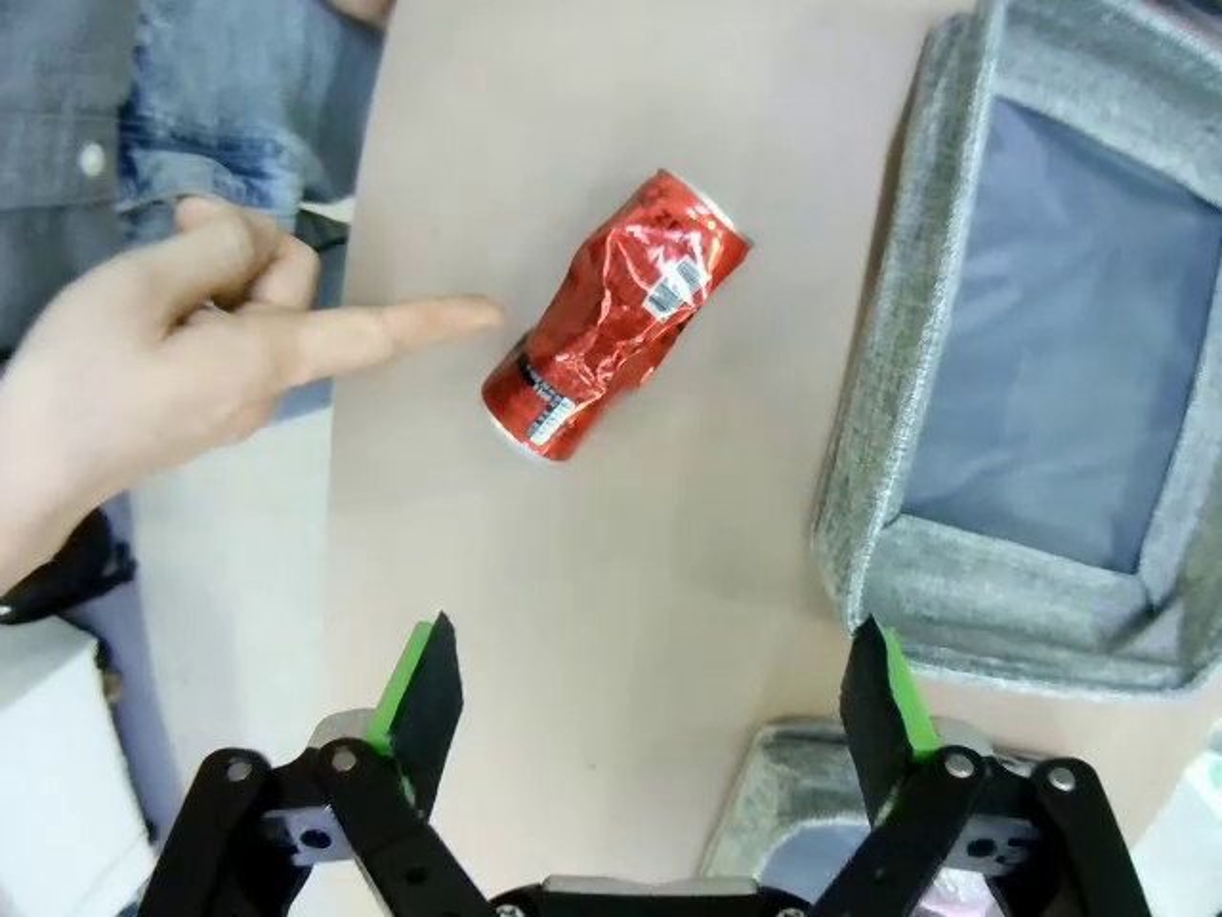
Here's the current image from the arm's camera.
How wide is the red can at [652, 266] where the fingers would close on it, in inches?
2.0 inches, roughly.
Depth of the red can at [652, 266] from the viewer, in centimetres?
I'd say 25.6 centimetres.
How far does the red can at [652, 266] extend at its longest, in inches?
About 4.7 inches, I think.
